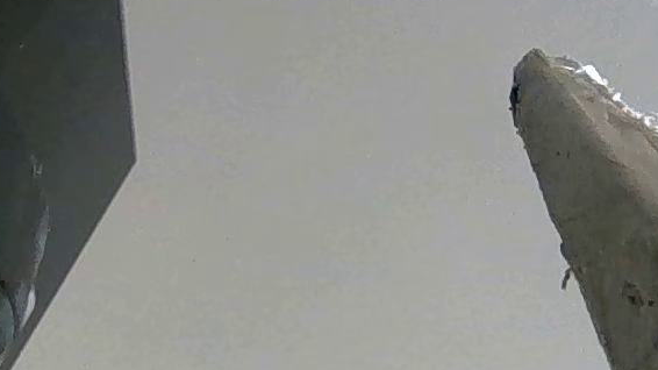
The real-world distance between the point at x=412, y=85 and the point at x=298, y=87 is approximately 5 cm.
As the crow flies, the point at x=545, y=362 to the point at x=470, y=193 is 9 cm.
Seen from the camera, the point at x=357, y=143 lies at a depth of 38 cm.
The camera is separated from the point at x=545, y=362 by 39 cm.
